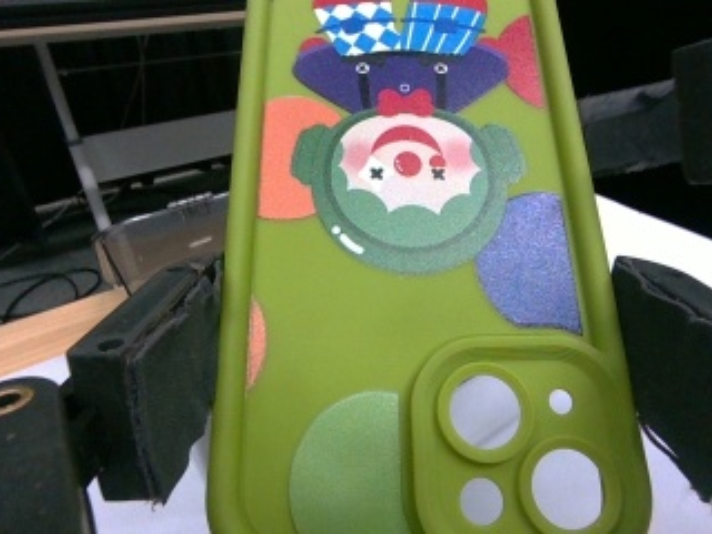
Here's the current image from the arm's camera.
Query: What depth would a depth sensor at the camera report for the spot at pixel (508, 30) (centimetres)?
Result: 10.6 centimetres
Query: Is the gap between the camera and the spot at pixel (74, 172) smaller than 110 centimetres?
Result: no
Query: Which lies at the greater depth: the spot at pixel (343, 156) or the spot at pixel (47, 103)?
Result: the spot at pixel (47, 103)
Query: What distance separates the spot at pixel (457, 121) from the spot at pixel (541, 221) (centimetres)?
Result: 2.7 centimetres
